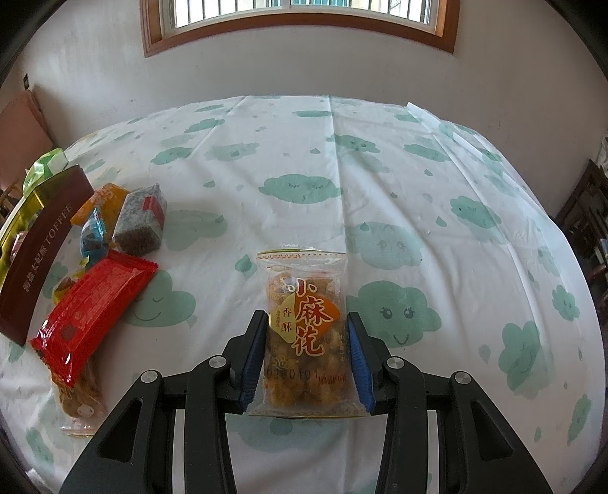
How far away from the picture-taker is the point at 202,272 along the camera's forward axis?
0.488 ft

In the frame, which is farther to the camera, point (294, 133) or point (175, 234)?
point (294, 133)

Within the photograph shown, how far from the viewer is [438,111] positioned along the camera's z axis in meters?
0.85

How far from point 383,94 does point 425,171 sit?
928 millimetres

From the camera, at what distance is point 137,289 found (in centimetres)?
13.0

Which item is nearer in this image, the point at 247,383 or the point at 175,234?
the point at 247,383

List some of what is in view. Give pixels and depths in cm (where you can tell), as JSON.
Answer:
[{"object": "red packet", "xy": [93, 315]}, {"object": "clear twist-snack bag", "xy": [306, 327]}, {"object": "grey-brown bar", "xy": [141, 224], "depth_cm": 14.0}]

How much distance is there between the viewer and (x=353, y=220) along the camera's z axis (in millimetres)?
180

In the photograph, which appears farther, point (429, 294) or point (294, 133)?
point (294, 133)

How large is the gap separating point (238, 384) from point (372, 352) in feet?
0.17

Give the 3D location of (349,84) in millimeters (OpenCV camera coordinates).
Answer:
(204, -787, 844)

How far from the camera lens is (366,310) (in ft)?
0.44

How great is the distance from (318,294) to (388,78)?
44.39 inches

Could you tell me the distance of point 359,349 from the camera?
3.50 inches

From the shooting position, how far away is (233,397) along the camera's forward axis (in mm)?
65

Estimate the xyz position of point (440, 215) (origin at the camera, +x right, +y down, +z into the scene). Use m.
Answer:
(0.127, -0.039, 0.189)

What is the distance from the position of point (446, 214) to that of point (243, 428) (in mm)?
230

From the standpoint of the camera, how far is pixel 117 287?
11.8cm
